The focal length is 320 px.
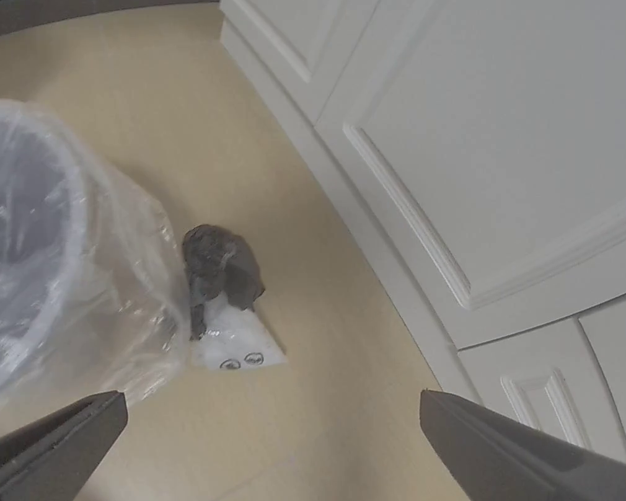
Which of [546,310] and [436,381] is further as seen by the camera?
[436,381]

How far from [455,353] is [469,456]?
42.8cm

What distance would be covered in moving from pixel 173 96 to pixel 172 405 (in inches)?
21.17

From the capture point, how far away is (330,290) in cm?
49.7

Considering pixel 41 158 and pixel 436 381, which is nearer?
pixel 41 158

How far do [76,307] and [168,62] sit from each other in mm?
631

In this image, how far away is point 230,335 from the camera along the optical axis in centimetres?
34.3

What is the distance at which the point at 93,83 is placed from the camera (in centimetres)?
48.5

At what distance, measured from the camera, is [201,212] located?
464 mm

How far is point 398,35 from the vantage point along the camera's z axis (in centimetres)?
32.5

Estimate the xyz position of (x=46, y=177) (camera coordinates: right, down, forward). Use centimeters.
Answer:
(-18.4, -5.1, 17.4)

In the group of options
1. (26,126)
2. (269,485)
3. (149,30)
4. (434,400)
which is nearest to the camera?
(434,400)

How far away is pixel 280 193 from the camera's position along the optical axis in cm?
53.8

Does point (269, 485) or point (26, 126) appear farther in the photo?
point (269, 485)

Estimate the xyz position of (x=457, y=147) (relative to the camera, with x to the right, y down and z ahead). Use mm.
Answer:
(161, -110, 332)

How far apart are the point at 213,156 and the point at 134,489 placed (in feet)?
1.642

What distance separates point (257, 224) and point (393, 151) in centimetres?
22.9

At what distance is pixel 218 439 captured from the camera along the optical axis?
13.58 inches

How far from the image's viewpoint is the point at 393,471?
412mm

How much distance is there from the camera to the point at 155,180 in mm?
456

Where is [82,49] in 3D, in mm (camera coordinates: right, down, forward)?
(-485, -438, 509)

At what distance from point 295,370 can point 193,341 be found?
0.152 meters

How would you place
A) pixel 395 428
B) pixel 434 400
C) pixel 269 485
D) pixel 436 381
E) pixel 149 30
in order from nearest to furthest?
1. pixel 434 400
2. pixel 269 485
3. pixel 395 428
4. pixel 436 381
5. pixel 149 30
